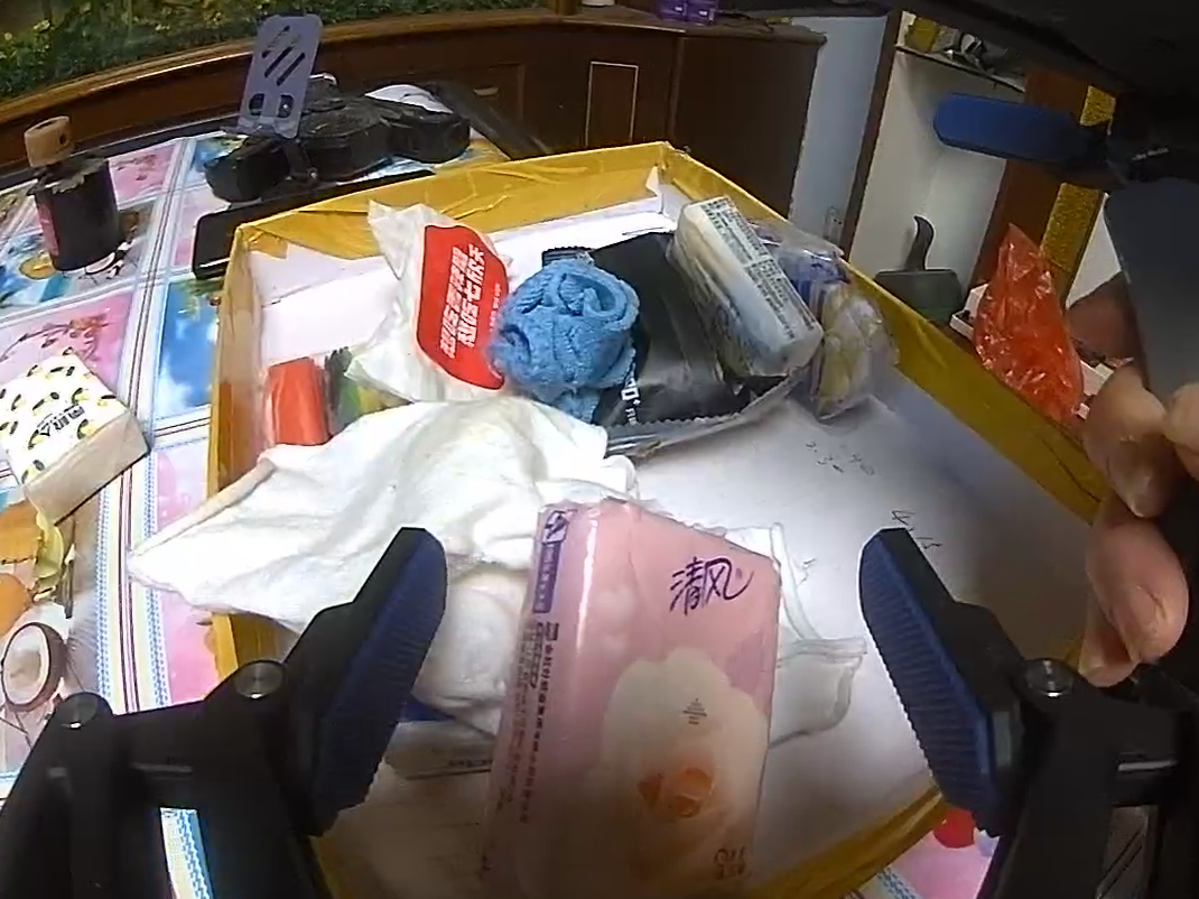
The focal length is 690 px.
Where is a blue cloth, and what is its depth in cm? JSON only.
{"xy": [560, 344], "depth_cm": 21.0}
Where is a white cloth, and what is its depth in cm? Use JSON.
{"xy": [294, 537], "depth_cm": 13.7}
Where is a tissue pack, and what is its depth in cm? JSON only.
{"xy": [635, 708], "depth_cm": 10.7}
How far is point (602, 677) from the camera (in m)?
0.106
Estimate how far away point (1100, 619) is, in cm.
10.2
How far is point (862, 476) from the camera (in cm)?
22.8
